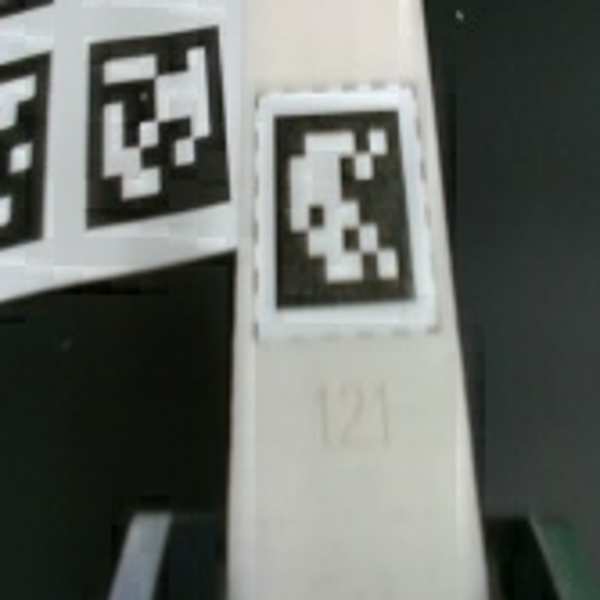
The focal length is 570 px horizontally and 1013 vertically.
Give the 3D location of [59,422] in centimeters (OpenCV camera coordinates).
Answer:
(-7.2, 2.1, 17.5)

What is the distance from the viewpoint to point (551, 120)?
20.6 cm

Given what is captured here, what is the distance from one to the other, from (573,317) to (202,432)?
120 mm

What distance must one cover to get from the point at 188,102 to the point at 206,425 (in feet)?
0.238

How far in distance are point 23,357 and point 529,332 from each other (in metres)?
0.161

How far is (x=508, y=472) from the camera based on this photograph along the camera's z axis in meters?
0.169

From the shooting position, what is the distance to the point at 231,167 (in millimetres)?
201

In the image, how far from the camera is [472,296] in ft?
0.610

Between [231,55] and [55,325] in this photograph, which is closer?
[55,325]

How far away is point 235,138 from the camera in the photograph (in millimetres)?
205

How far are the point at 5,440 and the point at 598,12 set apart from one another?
230 mm

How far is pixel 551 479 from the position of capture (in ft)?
0.553

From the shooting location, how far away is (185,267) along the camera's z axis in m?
0.190

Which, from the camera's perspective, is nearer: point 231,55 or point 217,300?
point 217,300

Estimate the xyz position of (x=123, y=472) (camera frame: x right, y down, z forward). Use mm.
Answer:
(-52, 28, 171)

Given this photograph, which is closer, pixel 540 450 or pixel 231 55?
pixel 540 450

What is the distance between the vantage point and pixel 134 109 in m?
0.208
